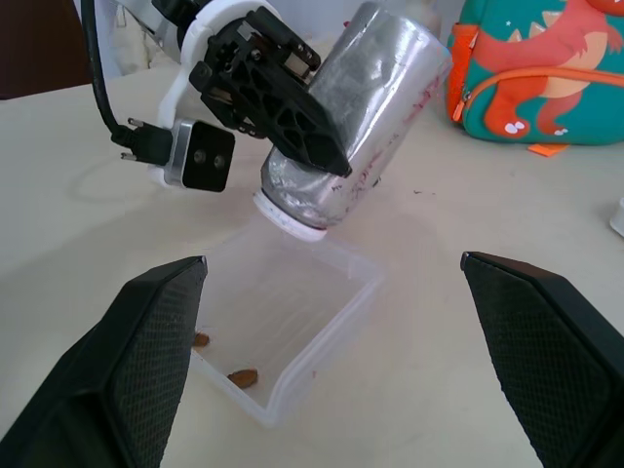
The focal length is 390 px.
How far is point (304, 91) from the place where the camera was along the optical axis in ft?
0.573

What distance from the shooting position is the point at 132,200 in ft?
1.235

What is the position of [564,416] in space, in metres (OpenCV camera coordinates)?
(0.043, 0.031, 0.064)

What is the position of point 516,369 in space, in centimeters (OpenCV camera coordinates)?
(4.3, 2.8, 7.8)

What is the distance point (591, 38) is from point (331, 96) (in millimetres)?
393

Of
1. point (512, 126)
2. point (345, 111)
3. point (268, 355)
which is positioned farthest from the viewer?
point (512, 126)

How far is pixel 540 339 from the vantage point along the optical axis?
0.070m

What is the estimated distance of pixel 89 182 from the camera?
0.405 meters

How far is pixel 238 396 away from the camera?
21.2 cm

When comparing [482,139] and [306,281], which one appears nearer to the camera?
[306,281]

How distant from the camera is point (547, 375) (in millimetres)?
68

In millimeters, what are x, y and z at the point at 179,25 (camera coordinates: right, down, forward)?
(-71, -116, 216)

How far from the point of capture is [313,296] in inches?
10.75

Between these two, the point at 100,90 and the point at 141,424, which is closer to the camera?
the point at 141,424

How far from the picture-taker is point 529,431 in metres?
0.073

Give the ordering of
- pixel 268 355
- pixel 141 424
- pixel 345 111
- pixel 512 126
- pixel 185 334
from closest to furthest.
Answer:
pixel 141 424, pixel 185 334, pixel 345 111, pixel 268 355, pixel 512 126

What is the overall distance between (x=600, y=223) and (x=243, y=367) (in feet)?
1.073

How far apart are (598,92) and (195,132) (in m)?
0.435

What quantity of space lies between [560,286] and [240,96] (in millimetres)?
159

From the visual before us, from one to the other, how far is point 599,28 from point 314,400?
0.468 meters

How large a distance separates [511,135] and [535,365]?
0.438 meters

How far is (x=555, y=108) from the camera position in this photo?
425 mm
